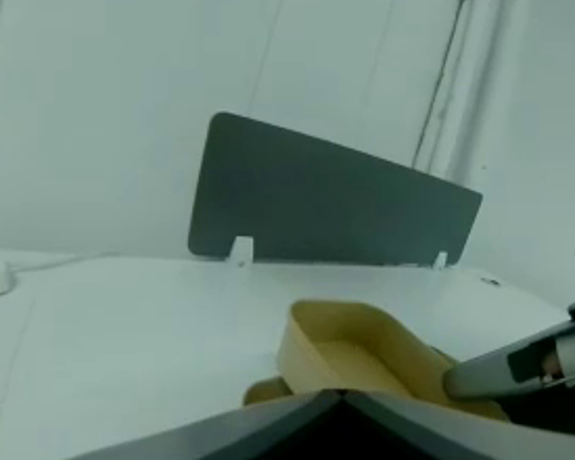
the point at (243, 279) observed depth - 52 cm.
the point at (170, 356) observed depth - 31 cm.
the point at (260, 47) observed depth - 56 cm.
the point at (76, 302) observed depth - 35 cm.
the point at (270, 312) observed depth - 44 cm.
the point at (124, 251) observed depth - 57 cm.
